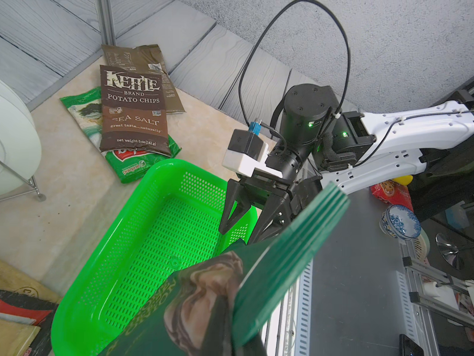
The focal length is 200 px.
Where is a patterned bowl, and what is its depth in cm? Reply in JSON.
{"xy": [399, 223], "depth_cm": 68.8}
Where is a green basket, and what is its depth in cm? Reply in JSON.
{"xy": [162, 235], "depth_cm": 46.3}
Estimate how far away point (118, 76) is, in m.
0.57
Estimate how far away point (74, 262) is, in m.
0.39
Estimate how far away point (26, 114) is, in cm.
34.8
